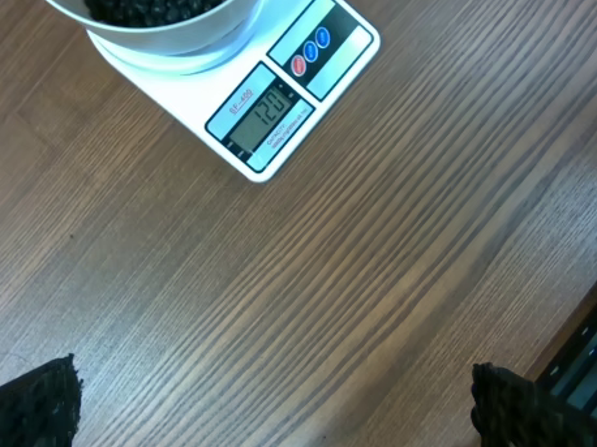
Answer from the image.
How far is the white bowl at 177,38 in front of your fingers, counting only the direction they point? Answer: 0.208m
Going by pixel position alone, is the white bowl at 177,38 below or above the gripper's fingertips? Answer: above
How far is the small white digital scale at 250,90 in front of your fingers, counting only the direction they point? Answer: 0.261m
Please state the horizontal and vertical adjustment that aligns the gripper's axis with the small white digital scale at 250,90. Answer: 0.026m left, 0.030m up
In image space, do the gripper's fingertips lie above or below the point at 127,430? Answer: above
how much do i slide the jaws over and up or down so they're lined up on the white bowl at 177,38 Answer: 0.065m left, 0.067m up
